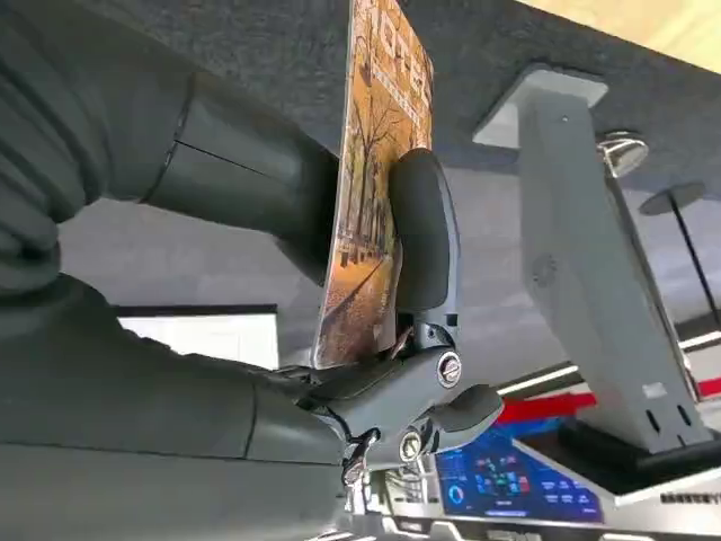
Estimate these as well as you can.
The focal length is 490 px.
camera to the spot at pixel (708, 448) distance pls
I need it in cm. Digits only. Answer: 98
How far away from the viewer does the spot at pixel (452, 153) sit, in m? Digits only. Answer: 1.52
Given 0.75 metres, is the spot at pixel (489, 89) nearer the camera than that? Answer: nope
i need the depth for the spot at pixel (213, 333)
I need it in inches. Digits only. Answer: 88
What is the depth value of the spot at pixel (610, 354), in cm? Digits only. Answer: 104
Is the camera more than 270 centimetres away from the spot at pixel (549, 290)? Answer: nope
